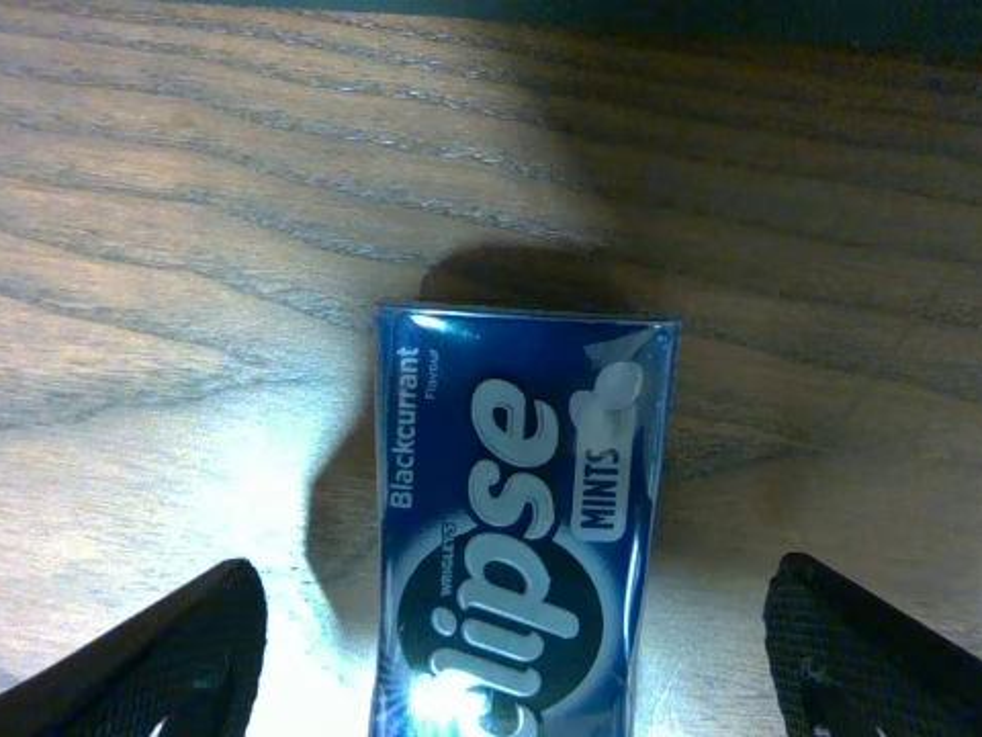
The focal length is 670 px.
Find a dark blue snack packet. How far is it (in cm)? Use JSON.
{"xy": [524, 396], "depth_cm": 8.2}
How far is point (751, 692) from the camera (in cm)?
10.8
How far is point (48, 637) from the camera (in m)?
0.118
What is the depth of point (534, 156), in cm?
10.1
